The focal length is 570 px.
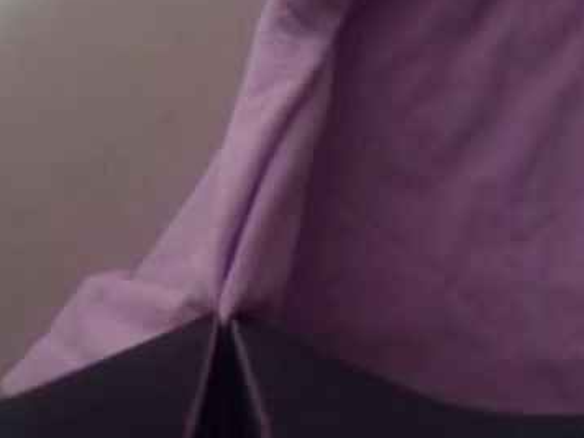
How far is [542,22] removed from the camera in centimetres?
23.5

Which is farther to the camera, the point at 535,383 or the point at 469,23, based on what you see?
the point at 469,23

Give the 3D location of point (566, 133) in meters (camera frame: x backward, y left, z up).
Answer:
(-0.224, -0.121, 0.035)

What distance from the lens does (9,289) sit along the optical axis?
0.214 meters

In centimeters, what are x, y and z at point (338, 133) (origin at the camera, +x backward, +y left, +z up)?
(-21.7, -1.8, 3.3)

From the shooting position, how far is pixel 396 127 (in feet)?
0.720

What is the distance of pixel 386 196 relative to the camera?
0.217m

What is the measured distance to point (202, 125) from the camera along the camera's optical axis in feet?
0.777

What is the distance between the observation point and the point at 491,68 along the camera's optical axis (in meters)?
0.225

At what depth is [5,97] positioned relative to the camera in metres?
0.248

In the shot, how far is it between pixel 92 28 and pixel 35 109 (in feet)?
0.169

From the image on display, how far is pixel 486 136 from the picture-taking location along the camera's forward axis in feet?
0.734

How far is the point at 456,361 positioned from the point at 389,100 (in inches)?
4.06

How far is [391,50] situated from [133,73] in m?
0.117

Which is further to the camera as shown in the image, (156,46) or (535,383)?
(156,46)

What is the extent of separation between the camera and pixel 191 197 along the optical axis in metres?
0.205

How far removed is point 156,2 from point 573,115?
0.677ft

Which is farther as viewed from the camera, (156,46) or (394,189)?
(156,46)

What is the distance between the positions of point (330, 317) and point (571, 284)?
0.097 m

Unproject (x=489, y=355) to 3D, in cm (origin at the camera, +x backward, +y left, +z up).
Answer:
(-19.7, -7.4, -5.0)

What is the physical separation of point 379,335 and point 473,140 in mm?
88
